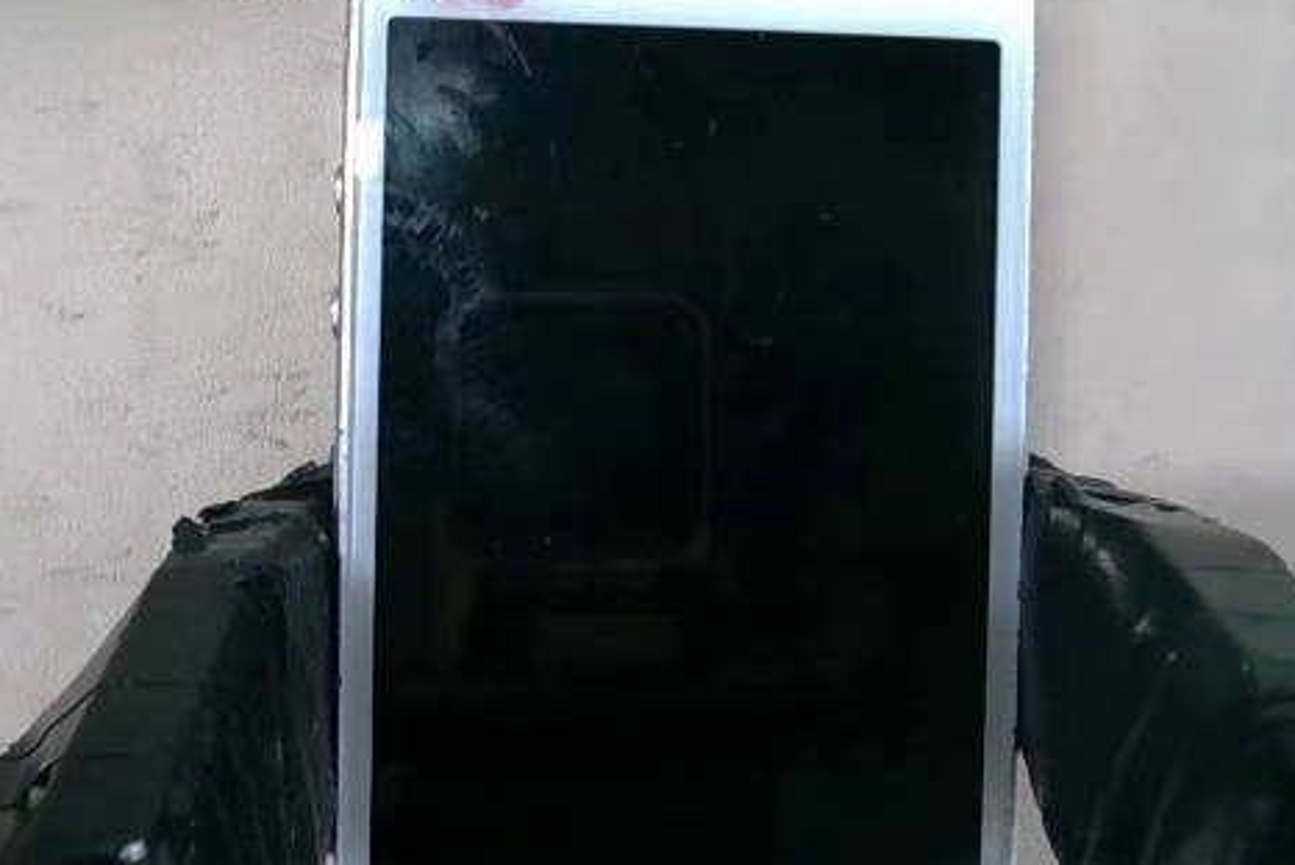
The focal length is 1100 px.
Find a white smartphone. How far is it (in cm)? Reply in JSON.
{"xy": [687, 146], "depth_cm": 8.9}
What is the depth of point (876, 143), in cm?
8.9
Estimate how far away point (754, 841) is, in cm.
8.8
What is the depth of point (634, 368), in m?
0.089
